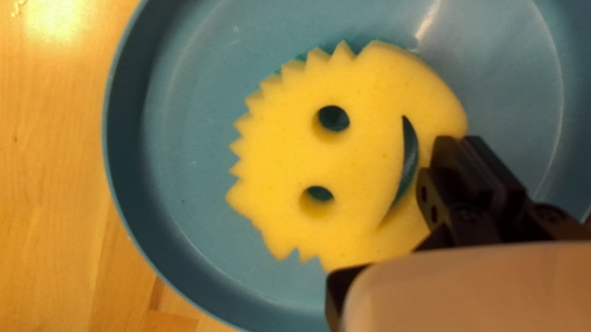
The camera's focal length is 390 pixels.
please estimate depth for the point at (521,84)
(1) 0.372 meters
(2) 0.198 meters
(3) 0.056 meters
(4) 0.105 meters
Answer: (2)
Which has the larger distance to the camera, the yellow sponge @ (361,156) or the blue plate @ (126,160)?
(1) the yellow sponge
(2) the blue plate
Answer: (2)
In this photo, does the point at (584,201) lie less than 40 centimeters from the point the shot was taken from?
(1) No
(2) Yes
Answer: (2)
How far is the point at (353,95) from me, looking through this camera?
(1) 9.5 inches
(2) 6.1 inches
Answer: (2)
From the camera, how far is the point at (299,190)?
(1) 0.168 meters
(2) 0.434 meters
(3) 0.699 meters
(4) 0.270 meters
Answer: (1)
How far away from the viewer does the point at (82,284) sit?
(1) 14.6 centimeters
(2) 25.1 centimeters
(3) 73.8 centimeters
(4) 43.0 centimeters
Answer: (2)
